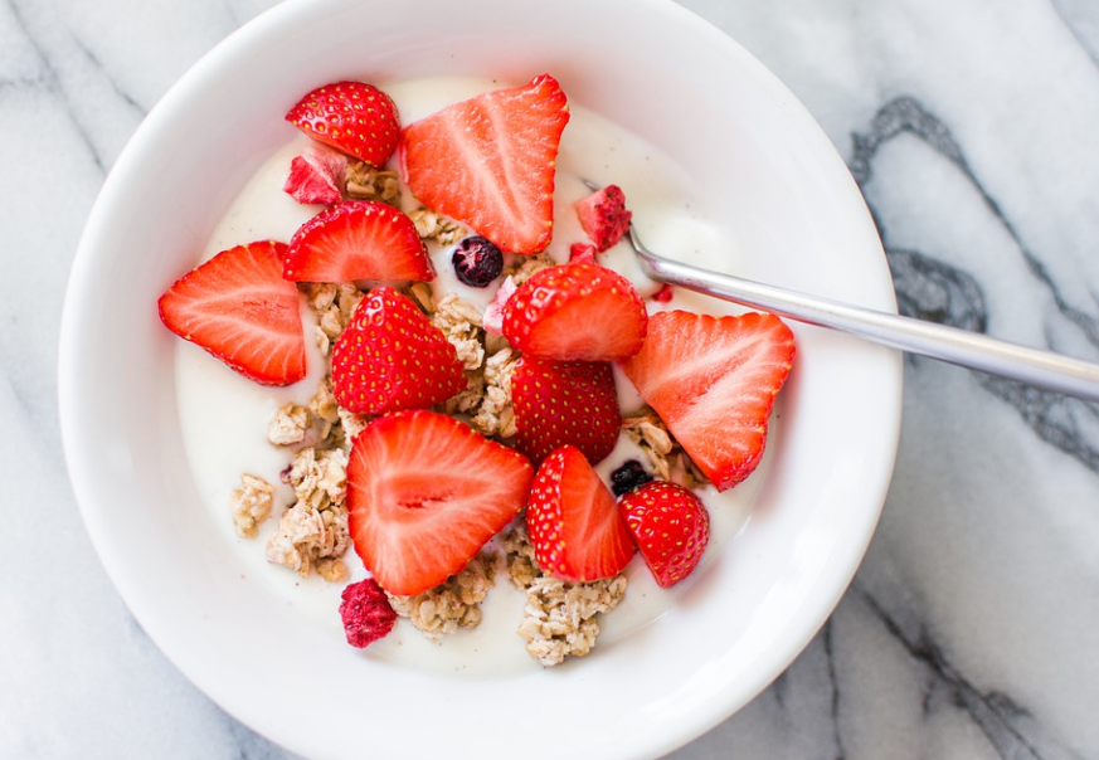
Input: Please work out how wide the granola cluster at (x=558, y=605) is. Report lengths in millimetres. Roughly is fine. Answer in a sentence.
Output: It's about 23mm across.
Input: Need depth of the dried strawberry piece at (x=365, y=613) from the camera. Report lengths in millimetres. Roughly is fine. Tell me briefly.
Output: Estimated at 261mm.
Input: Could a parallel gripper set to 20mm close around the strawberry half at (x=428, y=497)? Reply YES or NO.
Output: NO
